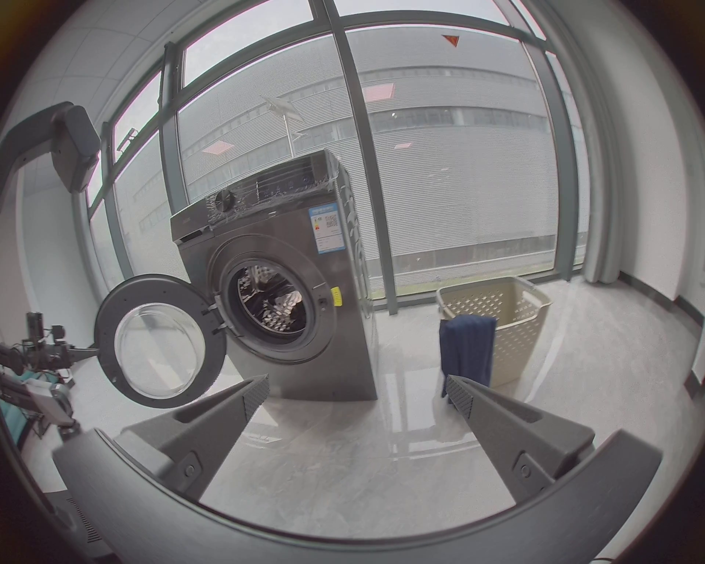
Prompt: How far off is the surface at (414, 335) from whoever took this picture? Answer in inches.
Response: It's 40 inches away.

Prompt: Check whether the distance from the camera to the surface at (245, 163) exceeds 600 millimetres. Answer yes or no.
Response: yes

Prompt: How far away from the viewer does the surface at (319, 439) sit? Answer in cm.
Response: Its depth is about 54 centimetres.

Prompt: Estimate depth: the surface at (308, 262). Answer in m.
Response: Its depth is about 0.47 metres.

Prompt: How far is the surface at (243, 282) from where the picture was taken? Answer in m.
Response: Looks like 0.61 metres.

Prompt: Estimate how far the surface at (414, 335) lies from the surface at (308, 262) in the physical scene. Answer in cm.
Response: About 78 centimetres, straight-line.

